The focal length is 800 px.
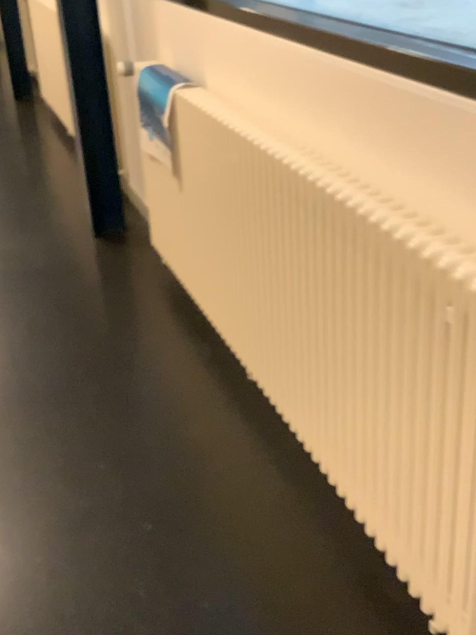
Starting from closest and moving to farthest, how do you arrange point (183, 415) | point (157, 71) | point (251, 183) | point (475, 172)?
1. point (475, 172)
2. point (251, 183)
3. point (183, 415)
4. point (157, 71)

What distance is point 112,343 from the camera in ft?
9.21

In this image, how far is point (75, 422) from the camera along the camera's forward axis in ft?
7.89

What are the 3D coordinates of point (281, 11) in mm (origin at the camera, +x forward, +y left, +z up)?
(2159, -118, 846)

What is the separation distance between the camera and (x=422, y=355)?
4.59ft

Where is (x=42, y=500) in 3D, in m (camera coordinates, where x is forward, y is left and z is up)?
(2.10, 0.49, -0.46)

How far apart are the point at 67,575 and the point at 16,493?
35cm

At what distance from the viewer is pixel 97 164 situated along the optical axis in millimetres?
3651

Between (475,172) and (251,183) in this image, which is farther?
(251,183)

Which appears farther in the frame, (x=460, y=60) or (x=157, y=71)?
(x=157, y=71)

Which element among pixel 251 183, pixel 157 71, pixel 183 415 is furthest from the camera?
pixel 157 71

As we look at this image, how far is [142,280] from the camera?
10.8ft

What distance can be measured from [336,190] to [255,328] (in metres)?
0.77

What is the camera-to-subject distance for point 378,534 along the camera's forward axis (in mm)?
1775

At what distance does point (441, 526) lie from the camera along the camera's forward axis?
1.48 metres

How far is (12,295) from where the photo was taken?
3.21 meters

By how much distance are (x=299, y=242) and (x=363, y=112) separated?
352 mm

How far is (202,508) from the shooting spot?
2.04 meters

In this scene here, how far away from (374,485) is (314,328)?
375 millimetres

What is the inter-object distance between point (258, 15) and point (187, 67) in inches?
24.7

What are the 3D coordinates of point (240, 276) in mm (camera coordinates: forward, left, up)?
(2335, -6, 119)

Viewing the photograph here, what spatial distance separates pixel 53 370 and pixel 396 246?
5.17 feet
